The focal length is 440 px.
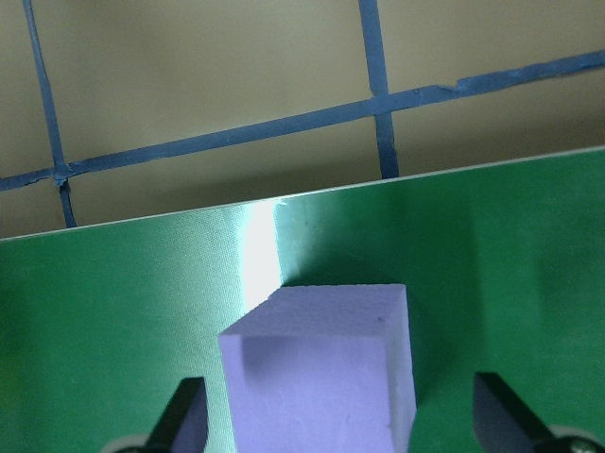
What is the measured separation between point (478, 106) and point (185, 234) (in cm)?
17.0

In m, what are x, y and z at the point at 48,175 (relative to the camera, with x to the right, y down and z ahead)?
(-0.199, -0.039, 0.336)

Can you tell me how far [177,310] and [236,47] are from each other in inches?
6.48

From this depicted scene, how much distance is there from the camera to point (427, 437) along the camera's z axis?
0.197 metres

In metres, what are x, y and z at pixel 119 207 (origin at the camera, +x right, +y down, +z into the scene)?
(-0.137, -0.014, 0.321)

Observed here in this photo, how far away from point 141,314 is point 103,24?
0.676 feet

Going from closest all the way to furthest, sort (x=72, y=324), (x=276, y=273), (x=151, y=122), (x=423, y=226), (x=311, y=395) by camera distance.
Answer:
1. (x=311, y=395)
2. (x=423, y=226)
3. (x=276, y=273)
4. (x=72, y=324)
5. (x=151, y=122)

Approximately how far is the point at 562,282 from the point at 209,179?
213mm

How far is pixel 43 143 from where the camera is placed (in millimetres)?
334

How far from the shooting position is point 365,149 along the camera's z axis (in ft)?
0.850

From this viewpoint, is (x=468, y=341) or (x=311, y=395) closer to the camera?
(x=311, y=395)

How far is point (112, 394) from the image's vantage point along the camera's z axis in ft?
0.828

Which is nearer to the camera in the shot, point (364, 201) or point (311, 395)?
point (311, 395)

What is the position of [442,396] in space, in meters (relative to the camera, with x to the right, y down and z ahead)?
(0.060, 0.076, 0.193)

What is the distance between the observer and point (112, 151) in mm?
316

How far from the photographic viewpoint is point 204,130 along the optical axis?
29.0cm

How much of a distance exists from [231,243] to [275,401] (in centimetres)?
8.4

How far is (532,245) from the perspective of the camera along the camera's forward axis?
17.4 centimetres

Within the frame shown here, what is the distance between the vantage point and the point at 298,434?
0.156 m

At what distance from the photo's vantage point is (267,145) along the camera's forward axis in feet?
0.911

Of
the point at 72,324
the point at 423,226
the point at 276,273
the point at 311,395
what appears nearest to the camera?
the point at 311,395

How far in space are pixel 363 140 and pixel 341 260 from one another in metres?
0.091

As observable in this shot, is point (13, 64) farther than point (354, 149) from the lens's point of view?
Yes
